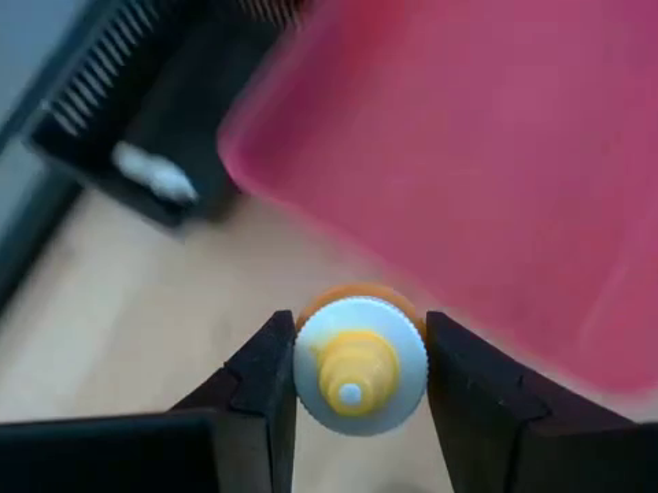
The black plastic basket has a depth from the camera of 9.6 inches.
